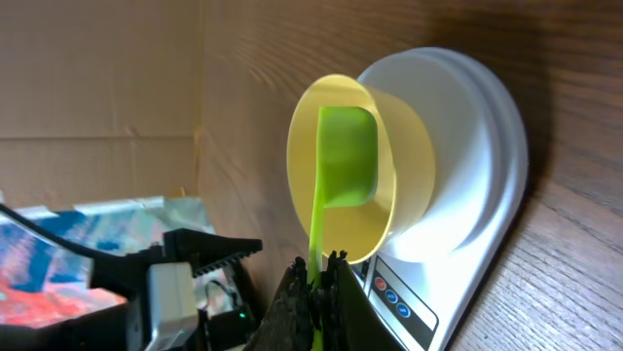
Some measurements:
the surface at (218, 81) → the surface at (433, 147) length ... 0.634 m.
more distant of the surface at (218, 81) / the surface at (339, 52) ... The surface at (218, 81).
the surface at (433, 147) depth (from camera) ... 0.186 m.
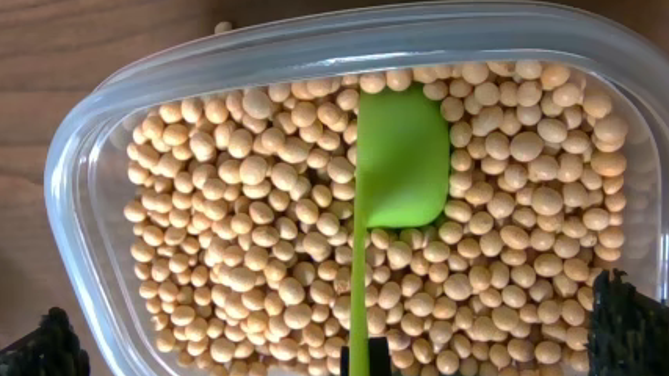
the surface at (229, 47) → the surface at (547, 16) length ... 0.065 m.
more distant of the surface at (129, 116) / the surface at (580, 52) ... The surface at (129, 116).
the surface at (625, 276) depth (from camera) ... 0.132 m.
